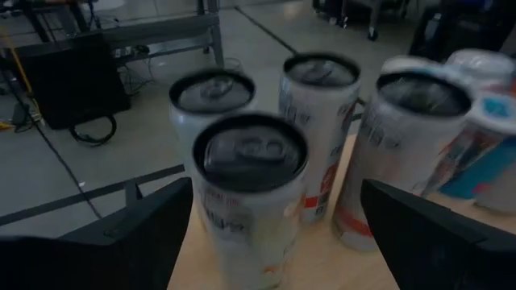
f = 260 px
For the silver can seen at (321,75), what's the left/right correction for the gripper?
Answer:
right 3.1 centimeters
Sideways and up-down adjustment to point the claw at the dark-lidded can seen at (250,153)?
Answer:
left 1.4 centimeters / up 1.2 centimeters
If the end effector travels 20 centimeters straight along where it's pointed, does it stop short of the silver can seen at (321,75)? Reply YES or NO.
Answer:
NO
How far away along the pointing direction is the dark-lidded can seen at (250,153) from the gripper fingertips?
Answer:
1.6 centimeters
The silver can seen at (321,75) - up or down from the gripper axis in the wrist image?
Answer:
up
